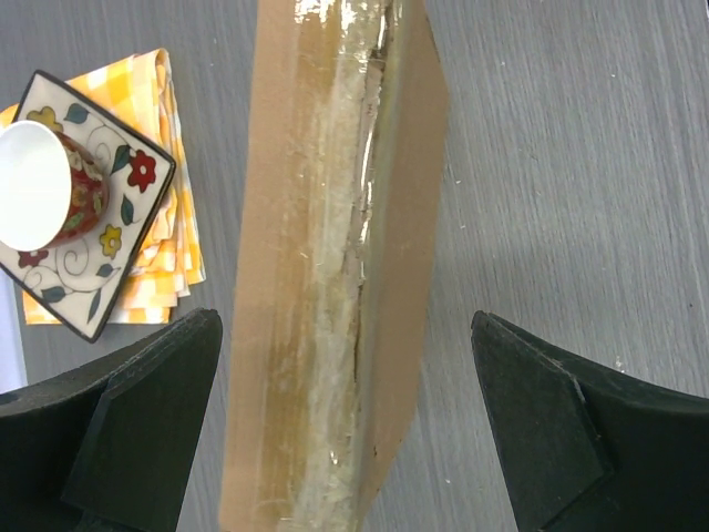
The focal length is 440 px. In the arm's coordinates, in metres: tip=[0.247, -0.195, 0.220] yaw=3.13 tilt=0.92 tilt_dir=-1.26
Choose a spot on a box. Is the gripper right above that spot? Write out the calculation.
Box: pixel (332, 278)
Spot straight below the gripper: (374, 311)
Error right in the picture ≈ -0.015 m
Error up in the picture ≈ 0.013 m
Picture right, in the arm's axes = (cos(yaw), sin(yaw)) = (cos(3.13), sin(3.13)) = (-1.000, 0.012)
Picture up, in the arm's axes = (-sin(yaw), cos(yaw)) = (-0.012, -1.000)
Move = error right * picture right + error up * picture up = -0.015 * (-1.000, 0.012) + 0.013 * (-0.012, -1.000) = (0.015, -0.013) m
New position = tip + move = (0.247, -0.195) + (0.015, -0.013) = (0.262, -0.208) m
Length of the move = sqrt(0.015^2 + (-0.013)^2) = 0.01985 m
Lined up (within 0.02 m)? 0.01985 < 0.02, so yes
